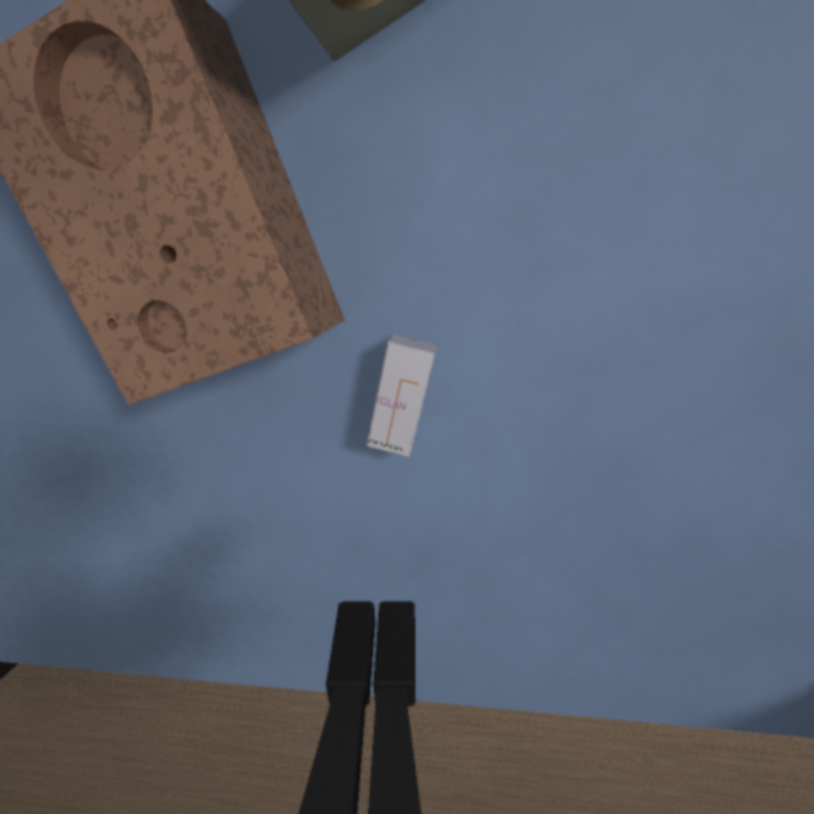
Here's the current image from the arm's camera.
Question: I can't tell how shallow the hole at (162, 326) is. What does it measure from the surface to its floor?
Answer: around 0.006 m

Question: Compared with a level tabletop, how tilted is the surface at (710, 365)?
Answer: around 0 degrees

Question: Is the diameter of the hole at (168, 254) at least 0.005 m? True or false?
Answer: true

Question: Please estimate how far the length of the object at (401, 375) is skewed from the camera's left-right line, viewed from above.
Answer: around 78 degrees

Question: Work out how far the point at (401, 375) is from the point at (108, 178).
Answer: around 0.130 m

